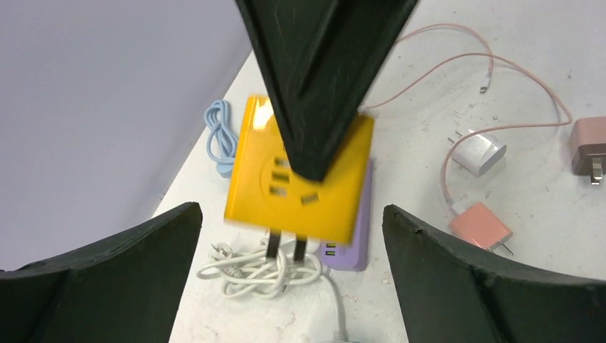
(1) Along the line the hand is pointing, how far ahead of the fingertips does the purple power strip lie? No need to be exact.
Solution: 8 cm.
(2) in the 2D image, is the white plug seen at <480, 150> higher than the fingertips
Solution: Yes.
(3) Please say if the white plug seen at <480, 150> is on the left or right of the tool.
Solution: Right.
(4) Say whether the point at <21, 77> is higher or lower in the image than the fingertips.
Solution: Higher.
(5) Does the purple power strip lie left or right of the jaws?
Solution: Right.
